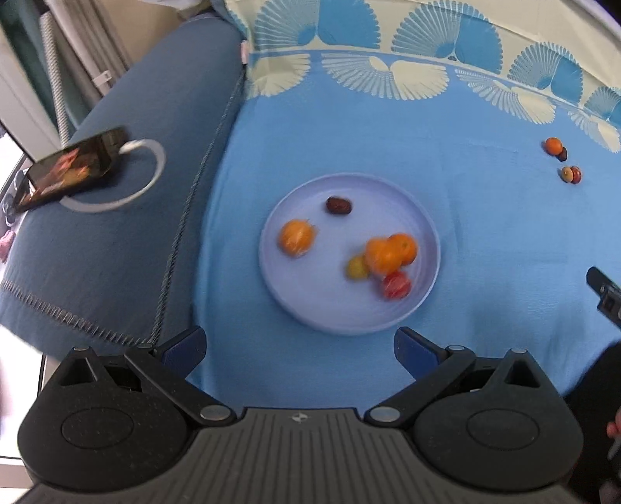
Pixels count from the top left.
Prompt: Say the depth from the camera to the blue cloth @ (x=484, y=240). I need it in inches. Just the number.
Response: 12.5

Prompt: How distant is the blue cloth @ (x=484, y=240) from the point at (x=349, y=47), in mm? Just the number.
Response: 482

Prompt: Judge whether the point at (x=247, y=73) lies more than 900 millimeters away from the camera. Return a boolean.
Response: False

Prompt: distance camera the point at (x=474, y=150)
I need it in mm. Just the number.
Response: 386

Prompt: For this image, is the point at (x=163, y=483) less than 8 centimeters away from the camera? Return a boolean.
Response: True

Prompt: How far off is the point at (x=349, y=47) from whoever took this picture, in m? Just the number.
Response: 0.490

